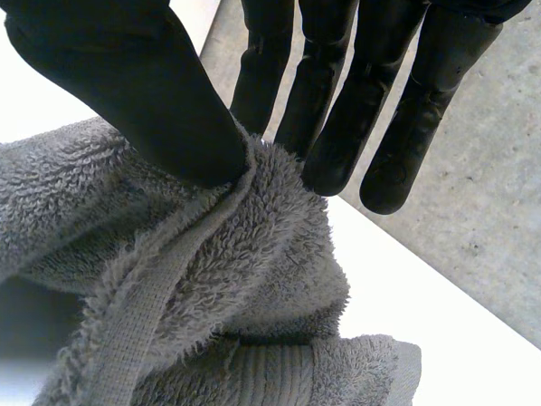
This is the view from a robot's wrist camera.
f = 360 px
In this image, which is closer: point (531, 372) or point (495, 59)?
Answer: Point (531, 372).
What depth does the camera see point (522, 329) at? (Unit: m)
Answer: 0.575 m.
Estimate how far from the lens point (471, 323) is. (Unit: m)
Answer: 0.534 m.
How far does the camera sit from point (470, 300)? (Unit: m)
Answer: 0.603 m.
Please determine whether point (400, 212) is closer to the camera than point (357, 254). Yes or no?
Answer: No.
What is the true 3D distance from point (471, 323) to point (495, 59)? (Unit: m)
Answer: 0.421 m.
